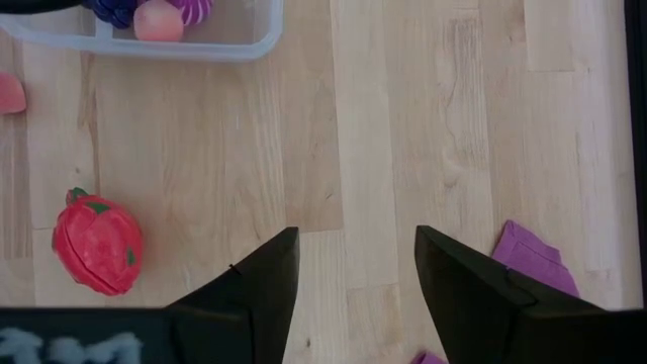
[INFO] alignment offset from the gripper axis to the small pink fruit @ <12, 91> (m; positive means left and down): 0.23, -0.04
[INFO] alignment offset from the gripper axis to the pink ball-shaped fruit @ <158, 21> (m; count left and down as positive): 0.12, -0.08
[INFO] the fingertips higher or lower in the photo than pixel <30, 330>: higher
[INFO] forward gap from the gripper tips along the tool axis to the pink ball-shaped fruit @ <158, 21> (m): 0.14
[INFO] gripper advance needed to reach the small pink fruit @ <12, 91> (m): 0.14
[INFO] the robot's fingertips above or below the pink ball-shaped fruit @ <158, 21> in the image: below
